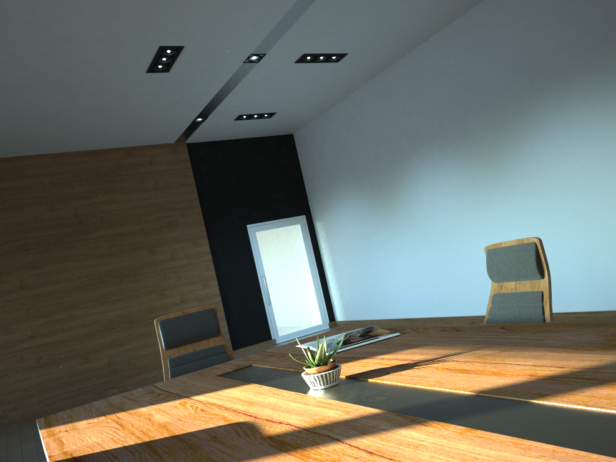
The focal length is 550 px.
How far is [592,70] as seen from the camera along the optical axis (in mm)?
5398

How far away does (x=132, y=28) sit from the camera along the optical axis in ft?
17.1

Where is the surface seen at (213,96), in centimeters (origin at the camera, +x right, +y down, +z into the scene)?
(-126, -180, 753)

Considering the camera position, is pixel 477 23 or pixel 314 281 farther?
pixel 314 281

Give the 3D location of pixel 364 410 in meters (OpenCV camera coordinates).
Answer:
(0.16, 0.50, 1.51)

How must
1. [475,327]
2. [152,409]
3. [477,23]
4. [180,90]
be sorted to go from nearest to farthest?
1. [152,409]
2. [475,327]
3. [477,23]
4. [180,90]

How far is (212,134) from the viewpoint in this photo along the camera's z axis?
932cm

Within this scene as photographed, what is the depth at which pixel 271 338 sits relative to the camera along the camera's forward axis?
9.64 m

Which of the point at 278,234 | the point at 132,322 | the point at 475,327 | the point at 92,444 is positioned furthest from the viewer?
the point at 278,234

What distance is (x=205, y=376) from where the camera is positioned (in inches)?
107

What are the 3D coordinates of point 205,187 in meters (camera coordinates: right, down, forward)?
(-1.76, -0.74, 9.53)

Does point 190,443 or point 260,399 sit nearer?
point 190,443

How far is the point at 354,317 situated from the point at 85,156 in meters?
5.13

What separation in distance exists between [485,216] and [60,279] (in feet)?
19.8

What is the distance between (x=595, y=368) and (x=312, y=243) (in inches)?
353

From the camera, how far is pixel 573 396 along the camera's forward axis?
49.2 inches

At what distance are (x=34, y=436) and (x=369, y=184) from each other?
18.8 feet

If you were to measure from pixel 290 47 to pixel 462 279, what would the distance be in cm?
365

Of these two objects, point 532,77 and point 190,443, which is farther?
point 532,77

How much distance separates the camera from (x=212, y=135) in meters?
9.39

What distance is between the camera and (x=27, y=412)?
7602mm

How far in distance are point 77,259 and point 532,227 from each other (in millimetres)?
6343

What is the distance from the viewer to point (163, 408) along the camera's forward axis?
7.12ft
